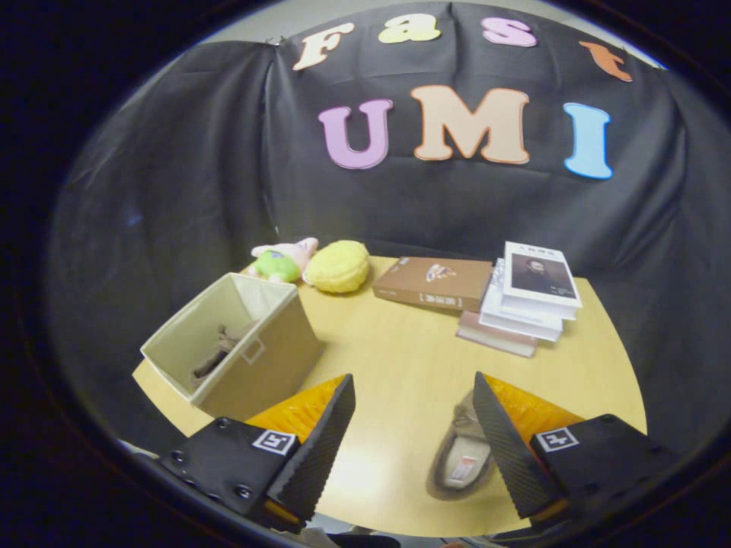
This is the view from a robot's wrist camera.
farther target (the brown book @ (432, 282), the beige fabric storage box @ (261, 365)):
brown book
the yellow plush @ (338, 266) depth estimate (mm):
620
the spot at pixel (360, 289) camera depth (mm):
656
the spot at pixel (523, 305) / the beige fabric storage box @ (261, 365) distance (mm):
475
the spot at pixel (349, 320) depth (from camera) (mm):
567
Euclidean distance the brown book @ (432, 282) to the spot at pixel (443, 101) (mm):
669
